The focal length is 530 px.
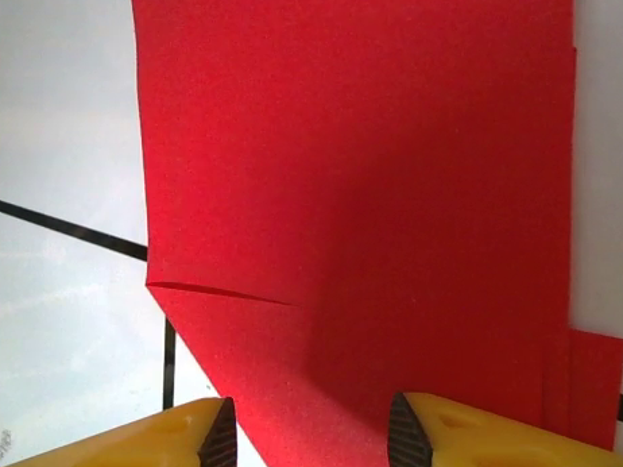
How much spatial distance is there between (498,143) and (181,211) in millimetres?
71

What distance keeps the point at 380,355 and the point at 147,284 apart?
0.065 metres

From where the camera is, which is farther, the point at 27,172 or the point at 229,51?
the point at 27,172

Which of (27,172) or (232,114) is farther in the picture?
(27,172)

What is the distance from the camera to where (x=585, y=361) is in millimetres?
77

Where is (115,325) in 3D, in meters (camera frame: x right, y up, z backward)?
(-0.053, -0.025, -0.142)

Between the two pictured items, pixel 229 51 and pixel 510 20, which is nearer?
pixel 510 20

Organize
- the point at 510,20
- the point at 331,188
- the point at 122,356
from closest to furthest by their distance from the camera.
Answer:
the point at 510,20, the point at 331,188, the point at 122,356

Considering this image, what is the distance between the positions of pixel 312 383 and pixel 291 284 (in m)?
0.020

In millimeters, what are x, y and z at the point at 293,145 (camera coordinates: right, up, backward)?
(-4, 17, -102)

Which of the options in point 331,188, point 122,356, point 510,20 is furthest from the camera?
point 122,356

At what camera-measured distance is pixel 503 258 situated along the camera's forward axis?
8.2 cm

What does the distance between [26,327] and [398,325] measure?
0.132 m

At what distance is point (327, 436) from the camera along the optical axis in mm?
105

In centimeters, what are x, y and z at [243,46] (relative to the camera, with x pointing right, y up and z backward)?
(-1.4, 3.7, -10.5)

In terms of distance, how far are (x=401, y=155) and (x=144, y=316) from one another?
80 mm

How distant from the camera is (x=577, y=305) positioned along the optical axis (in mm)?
77

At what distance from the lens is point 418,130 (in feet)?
0.286

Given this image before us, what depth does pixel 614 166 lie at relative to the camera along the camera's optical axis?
0.072 meters

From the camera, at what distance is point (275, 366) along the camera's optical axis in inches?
4.36

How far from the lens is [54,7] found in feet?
0.459

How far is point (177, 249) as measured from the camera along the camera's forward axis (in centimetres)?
12.4

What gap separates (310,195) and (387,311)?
26 millimetres
